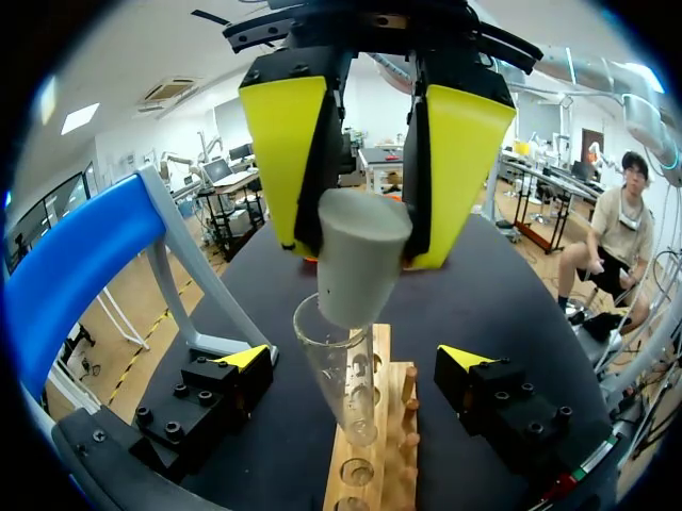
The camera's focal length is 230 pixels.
Give me the depth of pixel (292, 376).
A: 2.4 inches
B: 4.9 inches
C: 10.0 inches
C
I'd like to know the distance between pixel (230, 340) and pixel (528, 320).
A: 12.5 inches
B: 18.6 inches
C: 8.4 inches
B
What is the distance between the camera and pixel (230, 153)?
A: 184.0 inches
B: 346.6 inches
C: 652.9 inches
A
How far off is pixel (230, 340) from whoever took this picture?
A: 18.3 inches
B: 11.9 inches
C: 5.1 inches
D: 7.8 inches
B
What depth would a depth sensor at the camera report for pixel (528, 320)?
A: 17.6 inches
B: 10.8 inches
C: 28.5 inches
B
Pixel (382, 136) or pixel (529, 322), farther from camera?
A: pixel (529, 322)
B: pixel (382, 136)
B
